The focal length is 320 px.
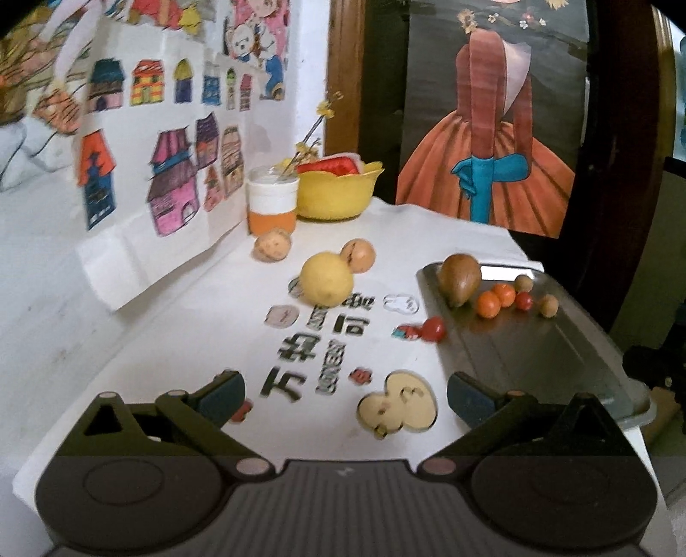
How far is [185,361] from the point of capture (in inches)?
9.79

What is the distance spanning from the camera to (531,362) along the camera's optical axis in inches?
10.56

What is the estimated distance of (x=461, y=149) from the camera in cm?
82.3

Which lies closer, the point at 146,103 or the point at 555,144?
the point at 146,103

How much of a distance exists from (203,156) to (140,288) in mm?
172

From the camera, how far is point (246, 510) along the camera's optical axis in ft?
0.15

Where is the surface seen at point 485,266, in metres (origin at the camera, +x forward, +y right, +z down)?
(0.419, 0.196, -0.044)

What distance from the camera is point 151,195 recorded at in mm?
260

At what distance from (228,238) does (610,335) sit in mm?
1053

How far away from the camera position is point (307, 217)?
0.59 metres

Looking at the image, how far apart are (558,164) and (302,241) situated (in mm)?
872

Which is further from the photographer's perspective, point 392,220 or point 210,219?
point 392,220

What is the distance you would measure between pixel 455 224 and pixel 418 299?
33.8 centimetres

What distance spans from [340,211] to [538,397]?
445 mm

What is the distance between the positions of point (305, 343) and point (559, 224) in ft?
3.34

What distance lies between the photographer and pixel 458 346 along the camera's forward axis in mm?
273

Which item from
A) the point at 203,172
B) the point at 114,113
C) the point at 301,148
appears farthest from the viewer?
the point at 301,148

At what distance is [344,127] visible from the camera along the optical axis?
2.115ft

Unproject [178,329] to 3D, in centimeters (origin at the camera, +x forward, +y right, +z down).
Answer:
(28.5, -16.8, 3.1)

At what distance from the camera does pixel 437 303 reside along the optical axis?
33.3 centimetres

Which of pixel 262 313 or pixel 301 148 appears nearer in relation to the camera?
pixel 262 313

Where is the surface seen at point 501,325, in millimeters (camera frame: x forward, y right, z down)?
(321, 170, 31)

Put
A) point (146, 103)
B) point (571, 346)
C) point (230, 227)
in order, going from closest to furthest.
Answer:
point (146, 103), point (571, 346), point (230, 227)
